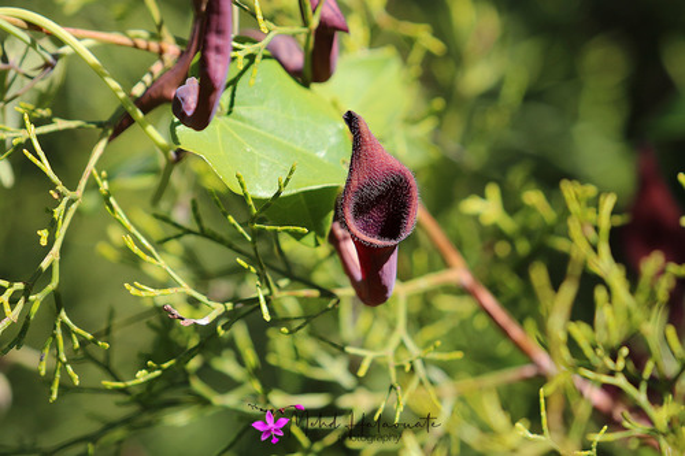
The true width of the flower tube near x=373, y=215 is 1.2 cm.
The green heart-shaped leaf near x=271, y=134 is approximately 2.9 cm in width.
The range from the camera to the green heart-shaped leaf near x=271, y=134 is 16.3 cm.
